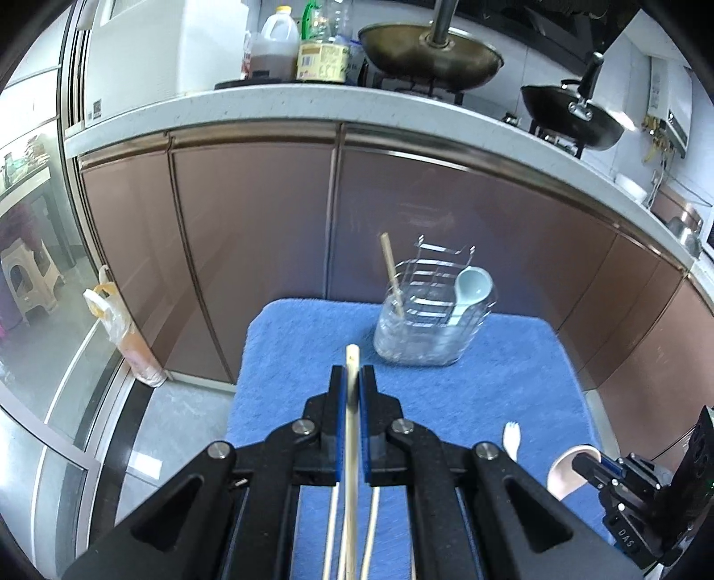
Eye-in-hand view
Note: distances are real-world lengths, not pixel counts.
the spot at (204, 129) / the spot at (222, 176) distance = 8.0 centimeters
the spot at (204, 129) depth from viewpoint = 28.2 centimeters
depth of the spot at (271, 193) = 35.6 centimeters
